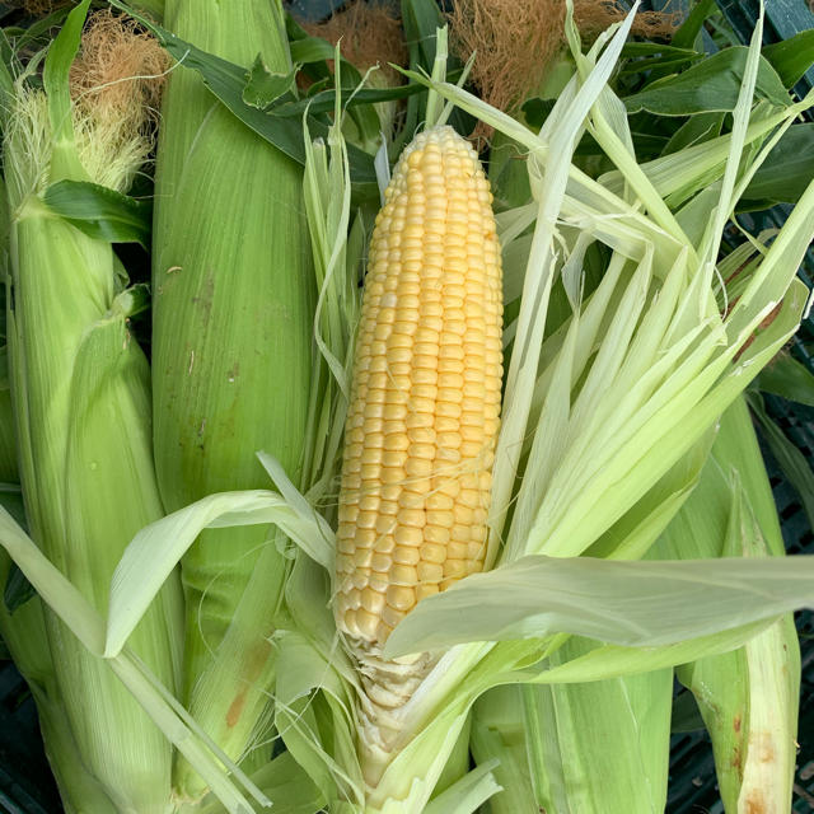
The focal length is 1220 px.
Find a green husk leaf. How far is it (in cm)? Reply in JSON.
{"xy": [176, 543], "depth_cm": 39.6}
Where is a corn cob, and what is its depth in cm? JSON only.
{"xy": [420, 391], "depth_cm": 42.0}
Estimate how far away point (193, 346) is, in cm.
46.0
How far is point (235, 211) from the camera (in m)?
0.472
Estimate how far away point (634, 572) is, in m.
0.340
